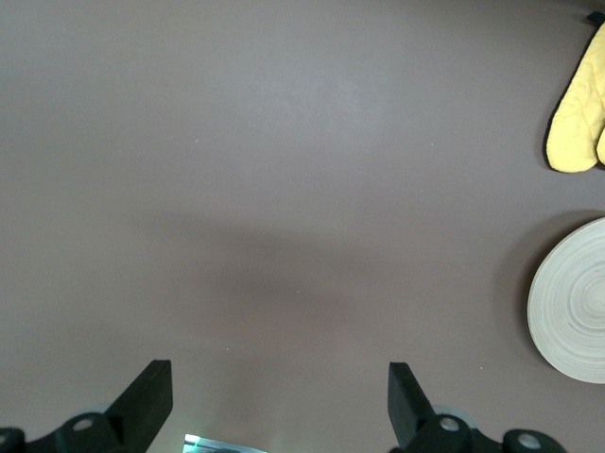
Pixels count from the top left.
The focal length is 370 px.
> Depth reading at the point at [479, 360] in millimetres?
660
> Estimate how far from the lens the point at [422, 321] is. (Unit: millimetres)
644
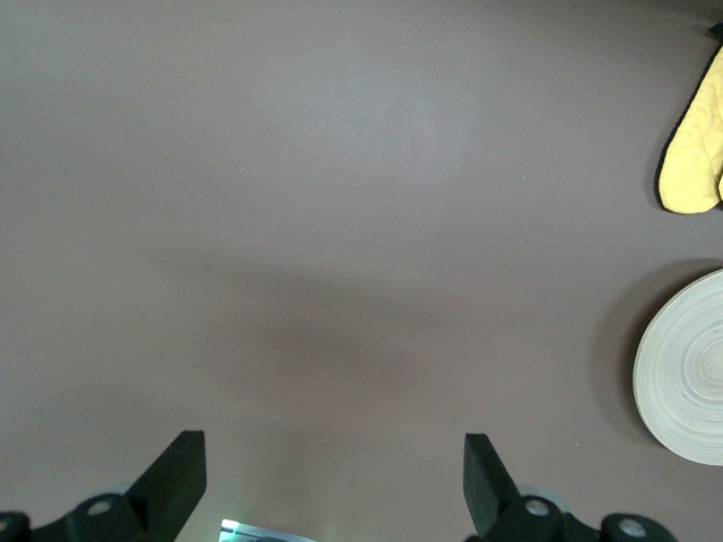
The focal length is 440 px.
> Depth reading at the point at [285, 405] in millimetres?
647
> Estimate how far from the lens the point at [665, 355] is. (Unit: millimetres)
610
